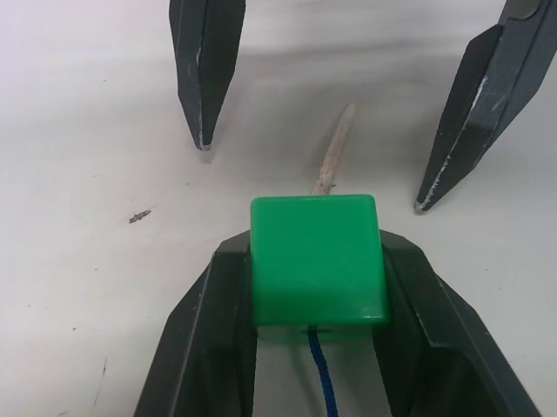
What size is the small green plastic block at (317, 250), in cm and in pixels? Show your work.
Actual size ~ 2.8 cm
Edges: (316, 196), (320, 328)
Size in pixels = sqrt((320 - 316)**2 + (328 - 196)**2) = 132 px
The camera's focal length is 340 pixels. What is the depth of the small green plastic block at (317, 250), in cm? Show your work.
Distance from the camera = focal length * actual size / size in pixels = 340 * 2.8 / 132 = 7.2 cm
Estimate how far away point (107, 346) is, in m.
0.09
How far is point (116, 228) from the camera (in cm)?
10.8
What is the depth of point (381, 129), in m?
0.12
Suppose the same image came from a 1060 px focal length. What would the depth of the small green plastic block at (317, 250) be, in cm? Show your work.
Distance from the camera = focal length * actual size / size in pixels = 1060 * 2.8 / 132 = 22.5 cm
